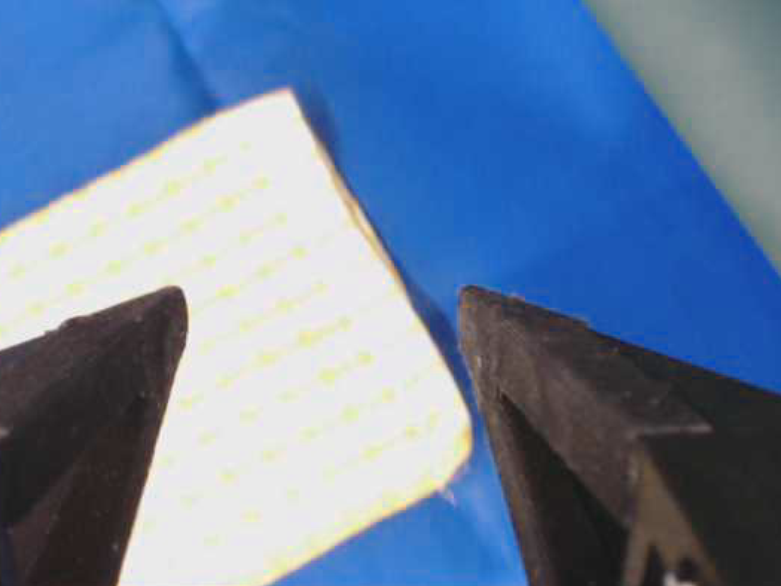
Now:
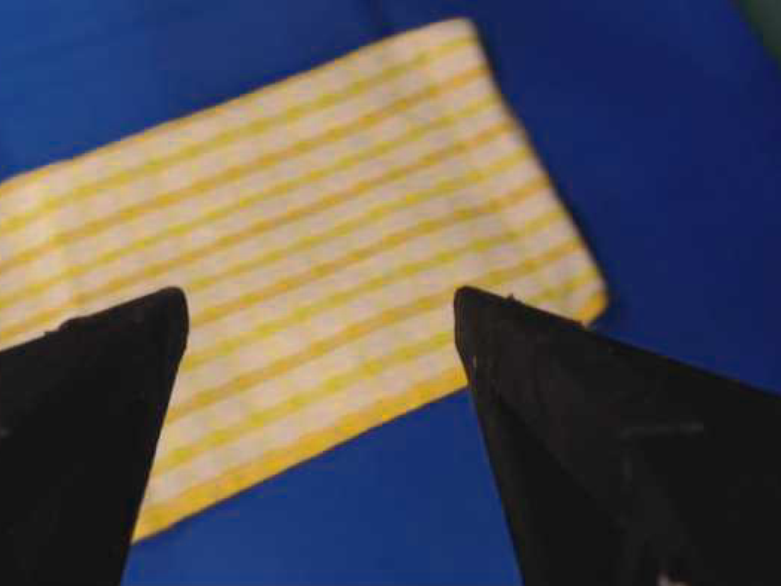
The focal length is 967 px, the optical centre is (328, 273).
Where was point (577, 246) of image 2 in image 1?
[439, 365]
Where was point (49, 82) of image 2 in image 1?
out of view
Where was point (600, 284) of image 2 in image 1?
[465, 416]
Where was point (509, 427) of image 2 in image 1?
on the gripper
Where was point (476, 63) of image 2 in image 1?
[312, 144]
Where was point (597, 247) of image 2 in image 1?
[460, 368]
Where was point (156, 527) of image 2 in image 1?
out of view
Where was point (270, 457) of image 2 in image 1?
out of view
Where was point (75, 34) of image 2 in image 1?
out of view
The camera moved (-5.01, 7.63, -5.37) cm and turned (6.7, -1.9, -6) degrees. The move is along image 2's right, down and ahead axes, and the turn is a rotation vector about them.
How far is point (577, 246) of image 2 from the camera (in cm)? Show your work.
Match in image 1: (439, 365)
Lens distortion: small
Corrected for the turn = (439, 365) rotated by (-6.7, 1.9, 6) degrees = (458, 495)
Shift in y = 495 - 246 = 249 px
Pixels from centre = 495 - 273 = 222 px
Depth = (focal length × move down - pixels from centre × move ahead) / shift = (967 × 7.63 - 222 × (-5.37)) / 249 = (7378.21 - (-1192.14)) / 249 = 8570.35 / 249 = 34.4 cm
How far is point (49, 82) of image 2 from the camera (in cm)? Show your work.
Match in image 1: out of view, so can't triangulate
Estimated depth ≈ 38.6 cm
